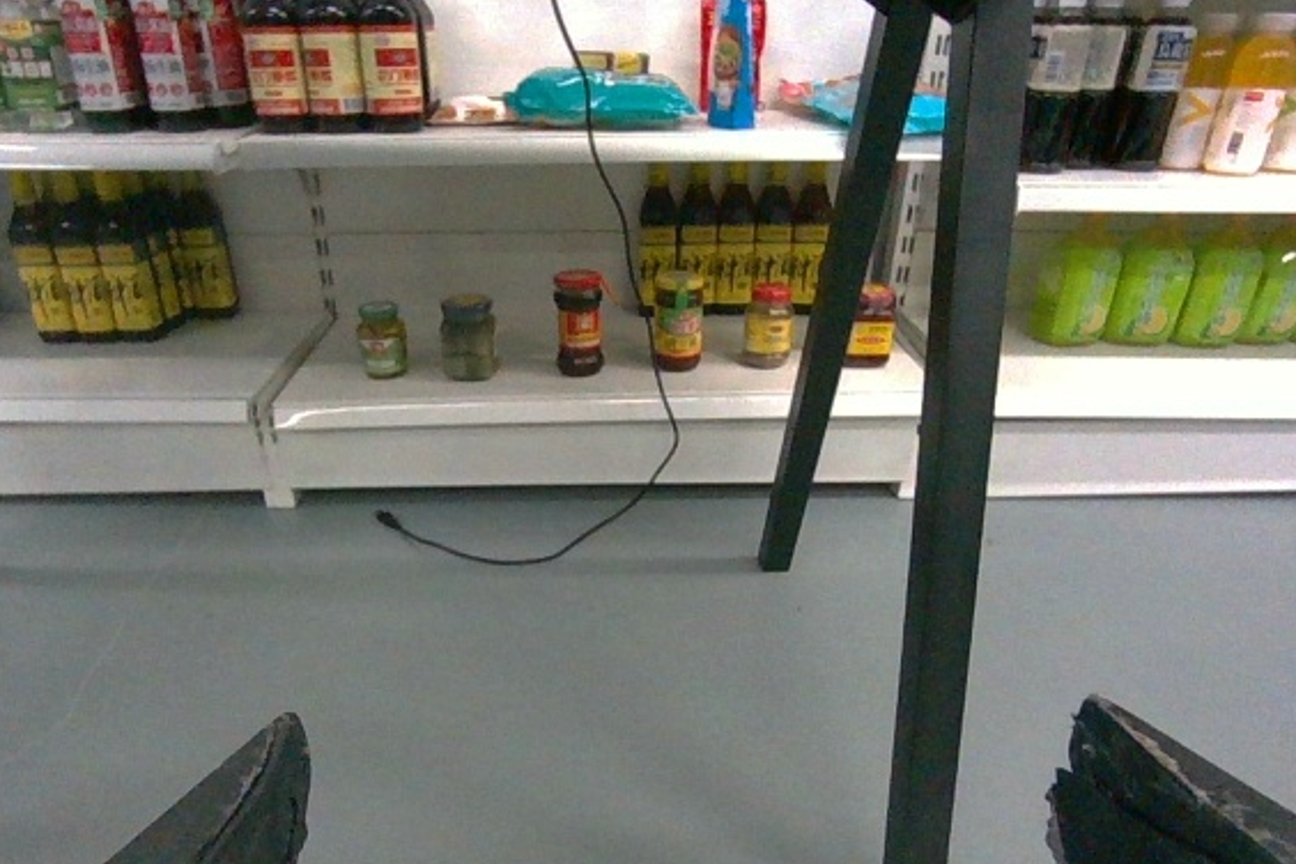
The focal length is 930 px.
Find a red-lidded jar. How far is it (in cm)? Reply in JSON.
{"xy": [577, 286], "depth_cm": 124.7}
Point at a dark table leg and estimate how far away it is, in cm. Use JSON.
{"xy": [986, 60], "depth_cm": 50.8}
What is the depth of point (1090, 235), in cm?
135.0
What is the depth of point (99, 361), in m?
1.337
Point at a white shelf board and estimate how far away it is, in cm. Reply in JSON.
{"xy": [1078, 189], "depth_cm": 117.0}
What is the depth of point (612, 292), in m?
1.556
